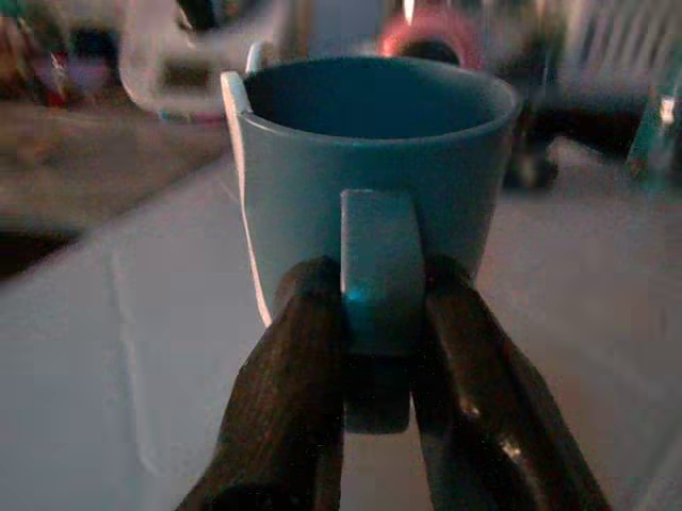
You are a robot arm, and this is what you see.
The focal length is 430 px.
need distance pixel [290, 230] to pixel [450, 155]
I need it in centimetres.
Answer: About 3.9 cm
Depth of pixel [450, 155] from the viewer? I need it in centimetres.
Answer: About 9.0 cm
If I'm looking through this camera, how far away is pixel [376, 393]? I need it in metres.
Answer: About 0.083 m
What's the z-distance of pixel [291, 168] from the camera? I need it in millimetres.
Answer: About 92 mm
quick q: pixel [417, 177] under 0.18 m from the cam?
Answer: Yep
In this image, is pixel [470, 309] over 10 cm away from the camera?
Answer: Nope
